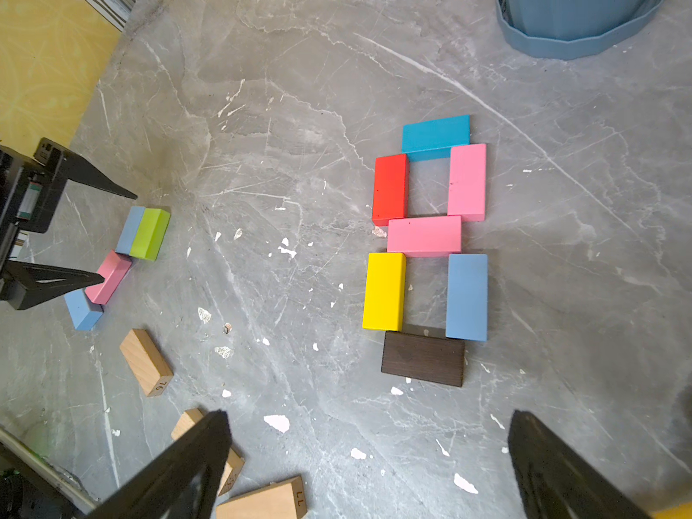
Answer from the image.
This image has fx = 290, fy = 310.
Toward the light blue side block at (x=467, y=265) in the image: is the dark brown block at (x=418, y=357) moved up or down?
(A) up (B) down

(A) up

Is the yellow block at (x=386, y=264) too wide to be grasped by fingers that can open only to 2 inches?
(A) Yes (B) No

(B) No

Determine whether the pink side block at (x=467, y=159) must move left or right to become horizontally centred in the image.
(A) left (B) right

(A) left

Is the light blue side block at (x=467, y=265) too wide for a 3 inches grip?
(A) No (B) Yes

(A) No

